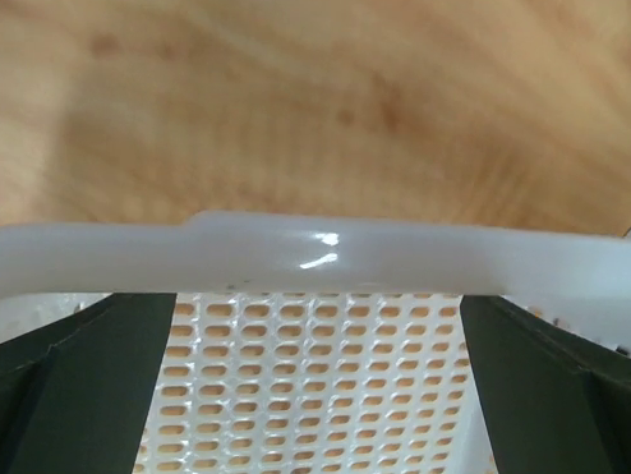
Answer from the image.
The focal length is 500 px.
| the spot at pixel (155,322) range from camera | 13.5cm. |
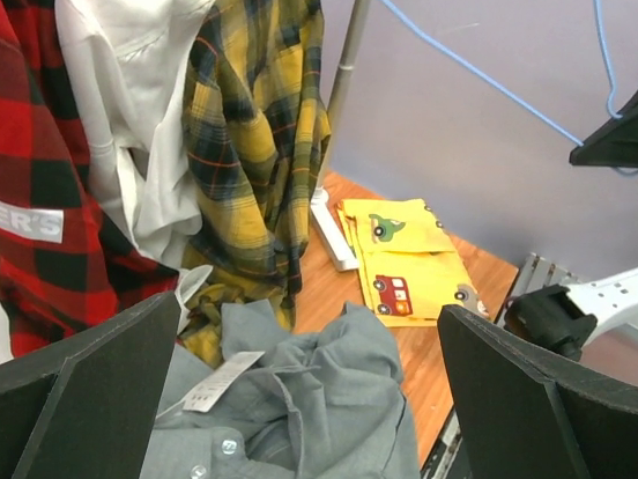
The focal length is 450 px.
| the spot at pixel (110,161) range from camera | 41.8cm. |
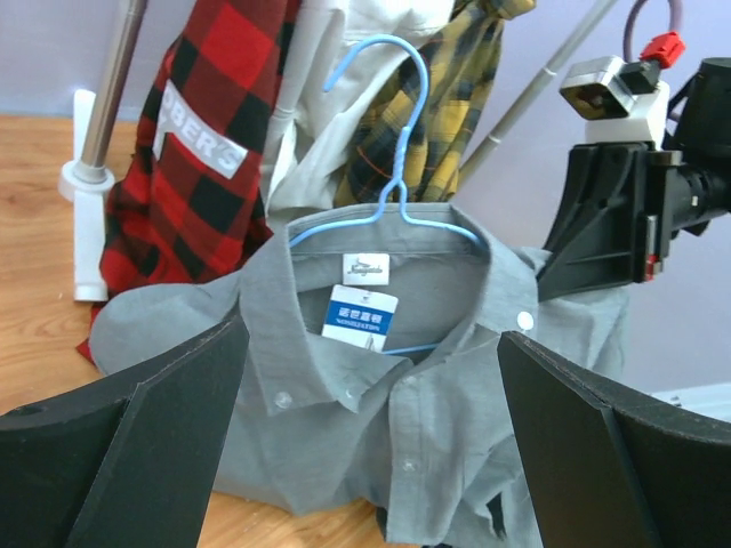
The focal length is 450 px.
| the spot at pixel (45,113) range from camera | 60.5cm. |
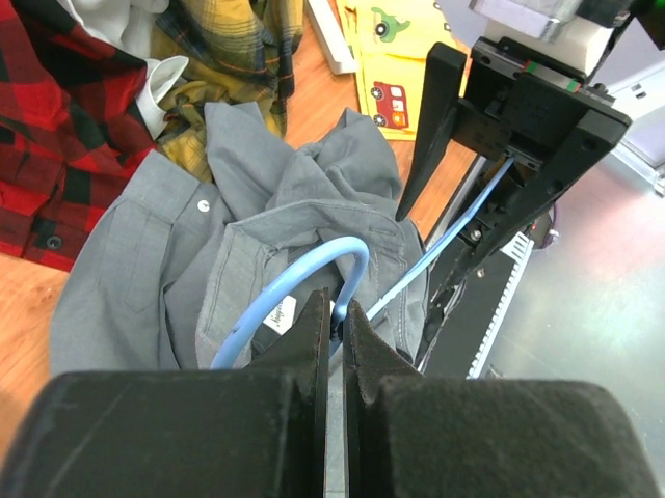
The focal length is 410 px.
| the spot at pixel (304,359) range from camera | 8.5cm. |
